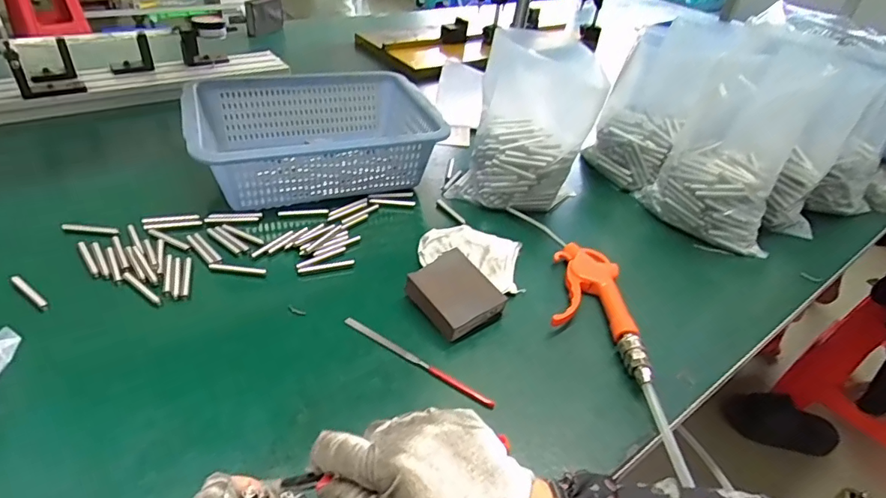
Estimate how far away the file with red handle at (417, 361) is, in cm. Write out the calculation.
Opposite edges: (345, 319), (495, 407)
Physical size ≈ 15.3 cm
Size in the image = √((495 - 345)² + (407 - 319)²) = 174 px
Focal length ≈ 500 px
Depth = focal length · physical size / size in the image = 500 · 15.3 / 174 = 44.0 cm
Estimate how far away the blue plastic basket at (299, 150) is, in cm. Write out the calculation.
Opposite edges: (185, 147), (450, 134)
Physical size ≈ 35.2 cm
Size in the image = √((450 - 185)² + (147 - 134)²) = 265 px
Depth = focal length · physical size / size in the image = 500 · 35.2 / 265 = 66.4 cm
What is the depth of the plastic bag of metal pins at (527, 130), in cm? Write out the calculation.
Opposite edges: (560, 32), (505, 208)
Physical size ≈ 22.7 cm
Size in the image = √((560 - 505)² + (208 - 32)²) = 184 px
Depth = focal length · physical size / size in the image = 500 · 22.7 / 184 = 61.7 cm
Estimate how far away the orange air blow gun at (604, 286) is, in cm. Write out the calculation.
Opposite edges: (595, 250), (639, 384)
Physical size ≈ 14.3 cm
Size in the image = √((639 - 595)² + (384 - 250)²) = 141 px
Depth = focal length · physical size / size in the image = 500 · 14.3 / 141 = 50.7 cm
